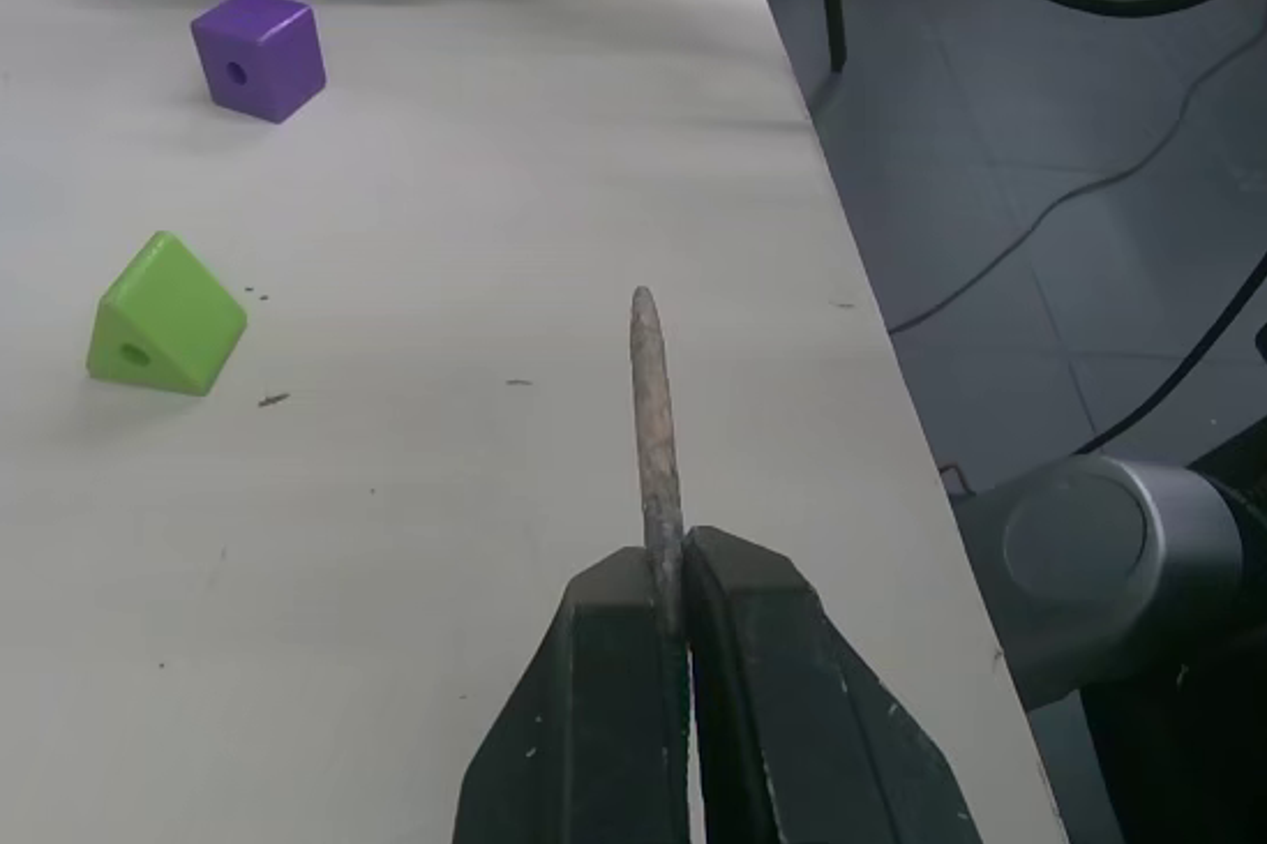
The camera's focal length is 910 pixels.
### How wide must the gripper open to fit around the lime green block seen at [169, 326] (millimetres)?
31

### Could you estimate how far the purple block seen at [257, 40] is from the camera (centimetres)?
28.6

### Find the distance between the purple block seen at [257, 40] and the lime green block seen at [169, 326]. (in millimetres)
121

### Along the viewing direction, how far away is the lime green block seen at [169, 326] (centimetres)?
22.2

